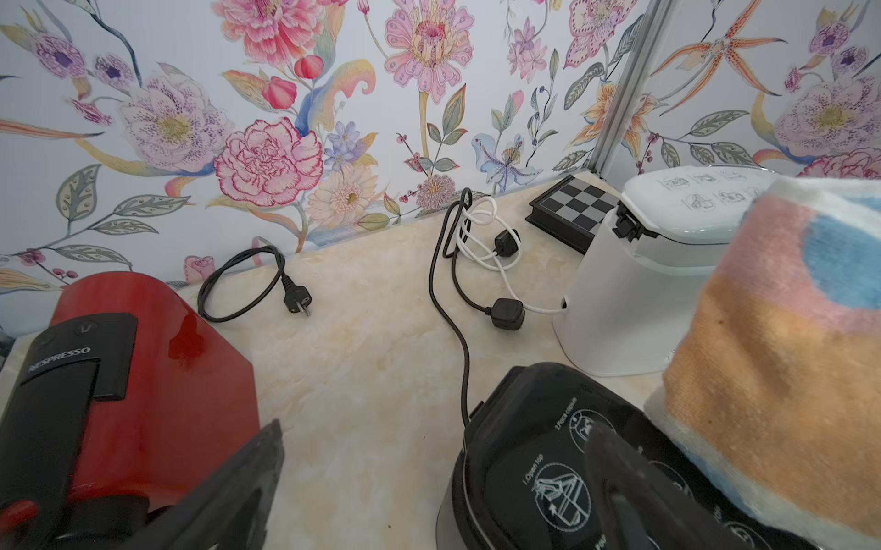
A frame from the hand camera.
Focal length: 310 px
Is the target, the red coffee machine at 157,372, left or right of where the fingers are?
Confirmed: left.
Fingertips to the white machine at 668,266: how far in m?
Estimated at 0.302 m.
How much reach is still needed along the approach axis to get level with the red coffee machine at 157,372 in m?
About 0.119 m.
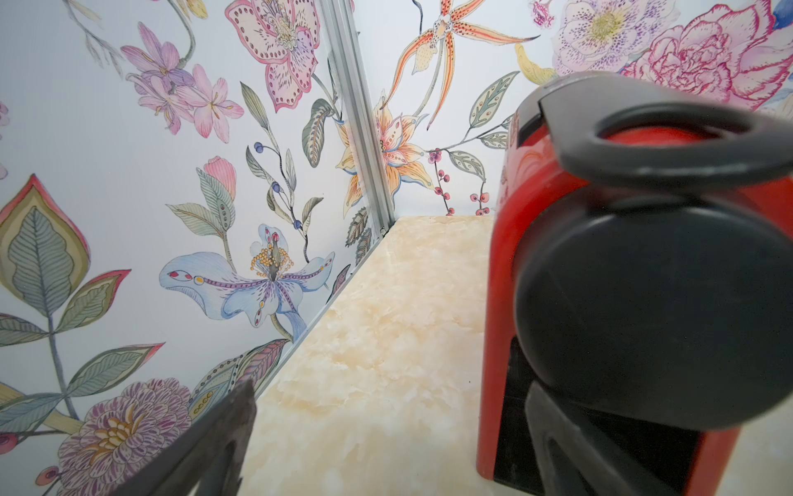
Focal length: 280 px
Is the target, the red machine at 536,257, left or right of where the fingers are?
Confirmed: right.
